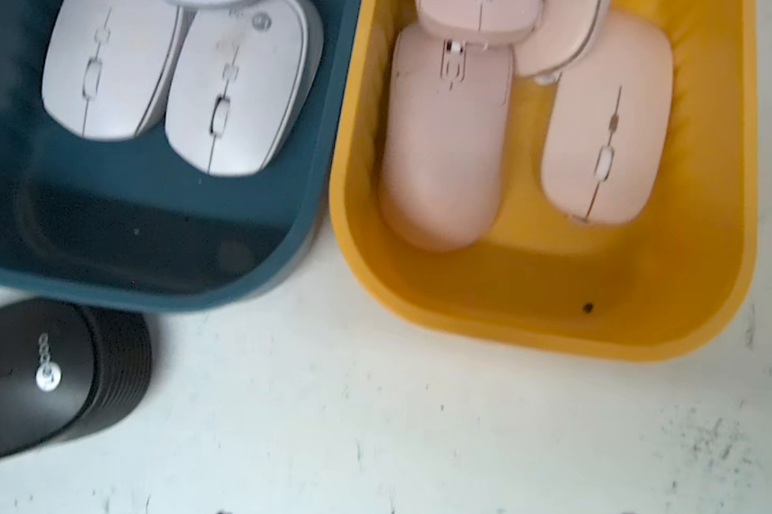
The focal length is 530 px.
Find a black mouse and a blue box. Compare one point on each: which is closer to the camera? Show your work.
Black mouse: pixel (36, 373), depth: about 21.1 cm
Blue box: pixel (20, 205), depth: about 24.7 cm
Compare the depths: 21.1 < 24.7
Closer: black mouse
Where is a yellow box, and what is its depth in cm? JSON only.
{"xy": [637, 291], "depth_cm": 25.6}
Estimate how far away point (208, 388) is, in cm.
24.3
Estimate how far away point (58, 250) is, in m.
0.248
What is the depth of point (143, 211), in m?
0.256
